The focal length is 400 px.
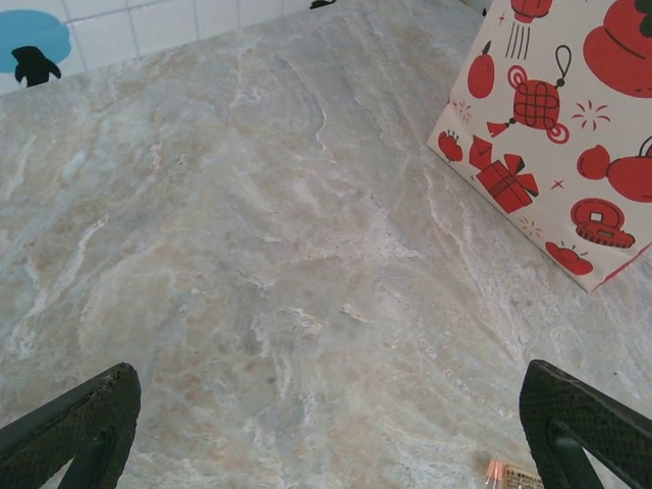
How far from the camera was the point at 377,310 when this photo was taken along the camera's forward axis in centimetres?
31.1

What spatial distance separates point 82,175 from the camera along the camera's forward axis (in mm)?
346

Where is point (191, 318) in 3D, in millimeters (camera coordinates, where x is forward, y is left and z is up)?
(289, 97, -52)

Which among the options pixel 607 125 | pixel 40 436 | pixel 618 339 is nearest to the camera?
pixel 40 436

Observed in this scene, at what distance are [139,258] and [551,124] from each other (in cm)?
32.2

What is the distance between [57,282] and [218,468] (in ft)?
0.58

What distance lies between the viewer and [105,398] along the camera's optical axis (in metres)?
0.08

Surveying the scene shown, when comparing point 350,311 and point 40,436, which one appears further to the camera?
point 350,311

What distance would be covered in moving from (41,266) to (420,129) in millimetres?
375

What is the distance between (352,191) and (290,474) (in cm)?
23.7

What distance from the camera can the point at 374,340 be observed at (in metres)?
0.30

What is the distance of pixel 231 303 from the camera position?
0.30 m

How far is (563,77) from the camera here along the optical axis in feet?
0.85

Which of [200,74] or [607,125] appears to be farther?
[200,74]

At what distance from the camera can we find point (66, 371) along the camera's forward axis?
10.17 inches

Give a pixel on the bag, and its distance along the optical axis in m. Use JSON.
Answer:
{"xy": [572, 122], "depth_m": 0.269}

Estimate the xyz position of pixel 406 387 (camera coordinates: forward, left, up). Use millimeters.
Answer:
(281, -58, -99)

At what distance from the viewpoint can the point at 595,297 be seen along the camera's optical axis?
13.49 inches
